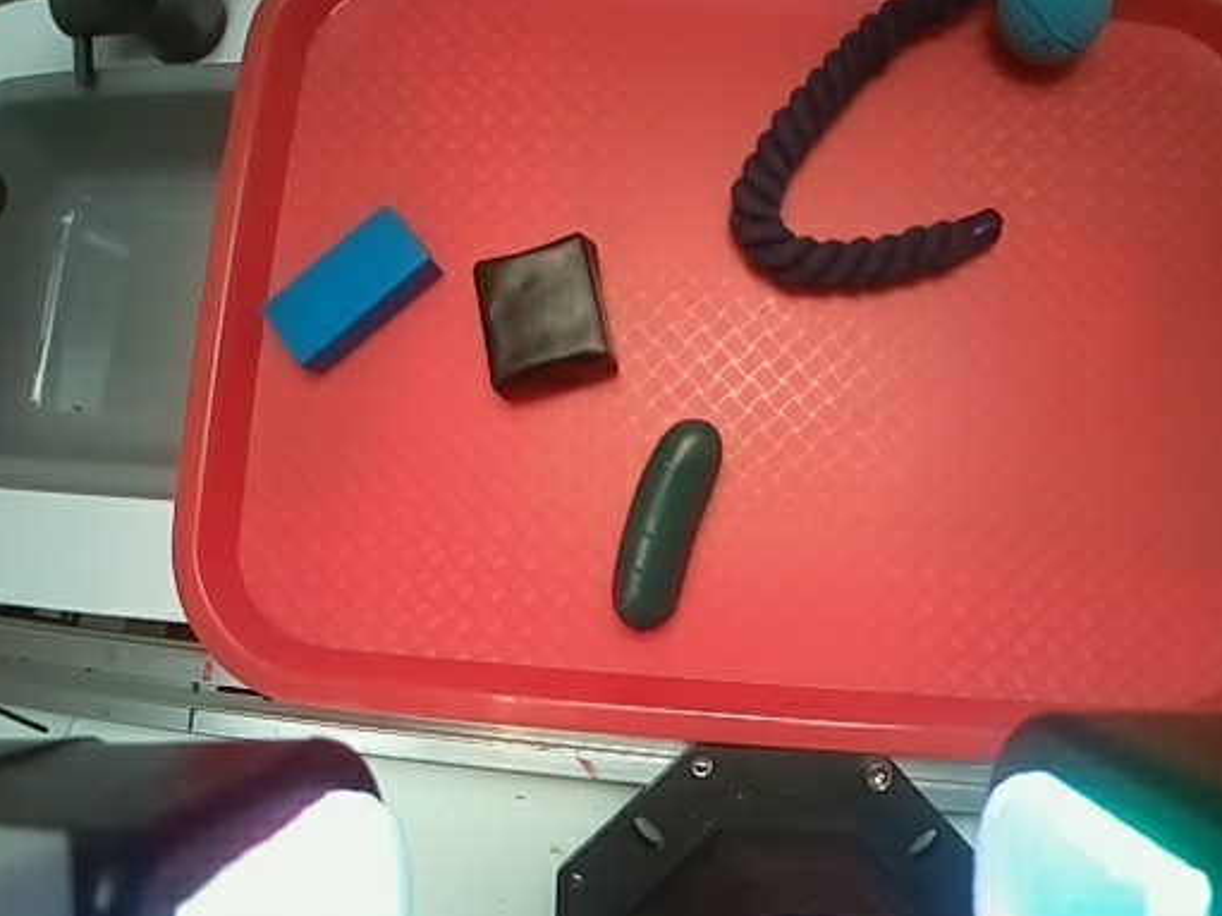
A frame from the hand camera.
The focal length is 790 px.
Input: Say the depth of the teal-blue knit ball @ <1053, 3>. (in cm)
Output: 27.1 cm.
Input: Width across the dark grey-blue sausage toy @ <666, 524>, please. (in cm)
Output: Close to 2.4 cm.
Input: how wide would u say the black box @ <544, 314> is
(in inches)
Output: Roughly 1.7 in.
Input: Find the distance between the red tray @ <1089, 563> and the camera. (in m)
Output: 0.282 m or so.
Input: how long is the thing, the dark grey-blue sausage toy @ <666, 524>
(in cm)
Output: About 7.4 cm, I think.
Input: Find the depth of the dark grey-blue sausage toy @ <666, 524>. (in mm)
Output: That's 268 mm.
